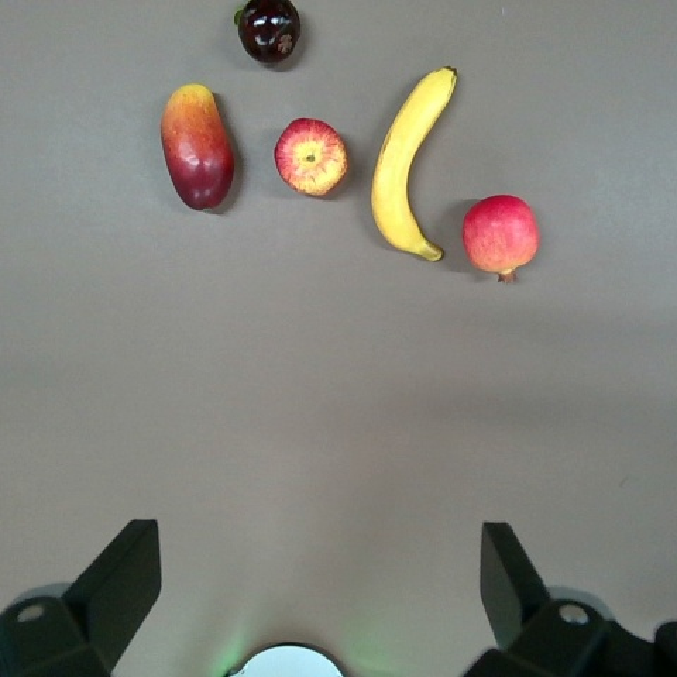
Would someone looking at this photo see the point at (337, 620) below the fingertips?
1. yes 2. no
1.

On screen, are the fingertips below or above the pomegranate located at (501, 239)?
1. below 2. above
1.

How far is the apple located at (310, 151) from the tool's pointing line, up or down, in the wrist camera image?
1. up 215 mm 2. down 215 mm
1.

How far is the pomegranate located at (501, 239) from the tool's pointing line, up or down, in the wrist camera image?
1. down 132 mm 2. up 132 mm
2.

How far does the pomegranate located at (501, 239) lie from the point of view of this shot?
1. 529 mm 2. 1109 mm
1.

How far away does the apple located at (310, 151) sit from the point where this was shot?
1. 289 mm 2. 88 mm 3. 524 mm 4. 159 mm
3.

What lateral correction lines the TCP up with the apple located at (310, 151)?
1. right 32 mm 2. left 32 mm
2.

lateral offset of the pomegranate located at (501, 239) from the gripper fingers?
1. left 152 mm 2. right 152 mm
2.

